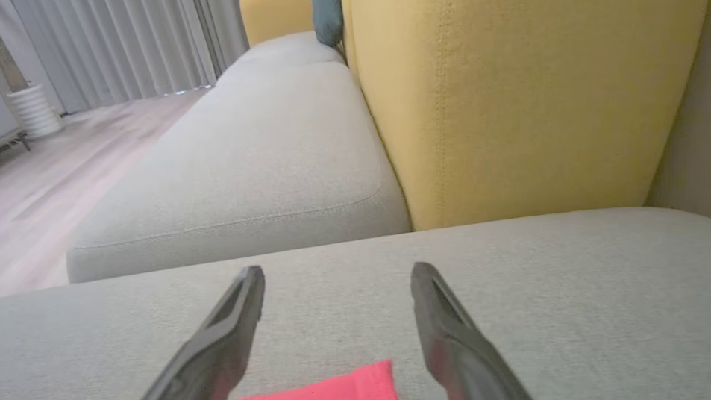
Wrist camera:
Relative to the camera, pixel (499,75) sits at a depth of 41.0 centimetres.
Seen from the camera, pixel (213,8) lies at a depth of 328.7 centimetres.
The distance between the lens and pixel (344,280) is 32.5 centimetres.
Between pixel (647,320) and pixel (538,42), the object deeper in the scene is pixel (538,42).
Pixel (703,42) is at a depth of 42.0 centimetres.
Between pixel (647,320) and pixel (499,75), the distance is 26.9 centimetres.
